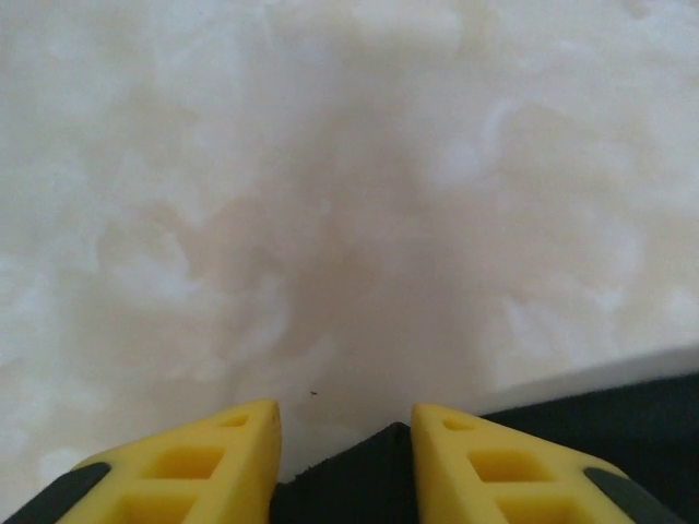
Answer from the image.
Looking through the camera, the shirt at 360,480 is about 9.0 centimeters away.
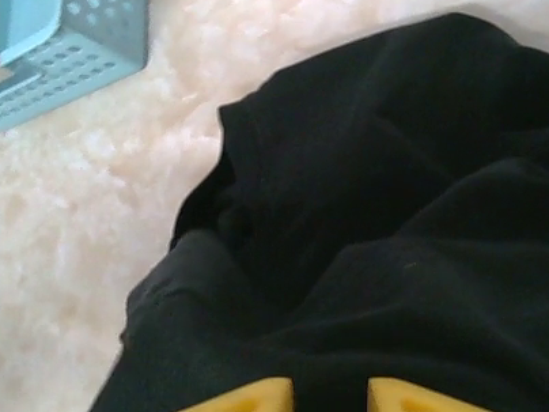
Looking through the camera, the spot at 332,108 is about 27.3 centimeters away.
